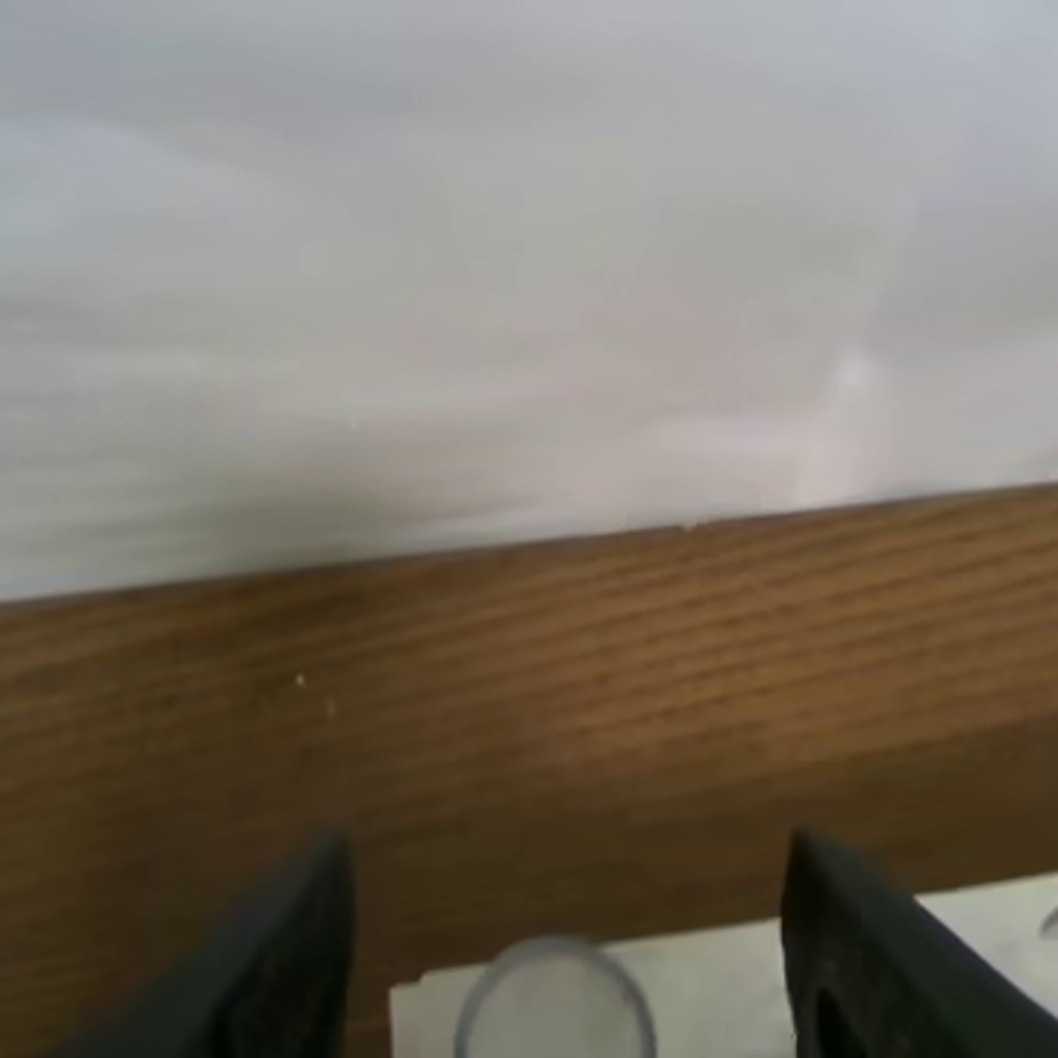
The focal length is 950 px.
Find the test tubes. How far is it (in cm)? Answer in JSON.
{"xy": [556, 1009], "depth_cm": 19.8}
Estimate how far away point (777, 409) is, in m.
0.264
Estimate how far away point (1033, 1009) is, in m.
0.066
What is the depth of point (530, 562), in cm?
27.9
